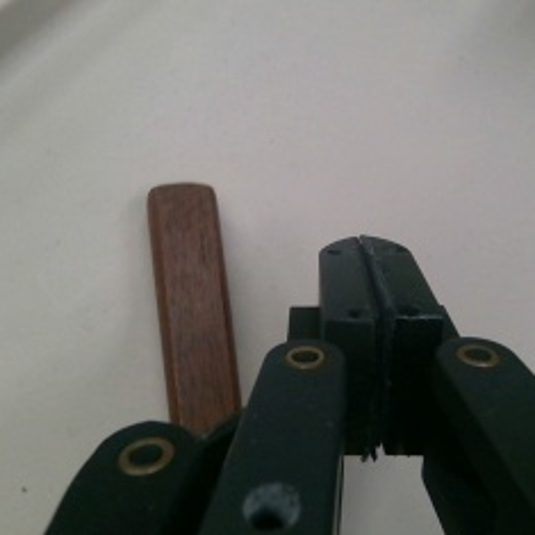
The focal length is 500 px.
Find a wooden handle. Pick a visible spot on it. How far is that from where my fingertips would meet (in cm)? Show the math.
Where the fingertips would meet: at (353, 282), depth ~ 11.2 cm
Wooden handle: at (194, 303), depth ~ 10.9 cm
Ahead = object depth - fingertip depth = 10.9 - 11.2 = -0.3 cm
Right of the fingertips ~ -3.5 cm
Down from the fingertips ~ 0.5 cm
Total distance = sqrt(ahead**2 + right**2 + down**2) = sqrt((-0.3)**2 + (-3.5)**2 + 0.5**2) = 3.5 cm
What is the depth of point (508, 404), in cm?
6.2
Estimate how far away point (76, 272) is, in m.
0.112
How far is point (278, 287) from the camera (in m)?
0.125
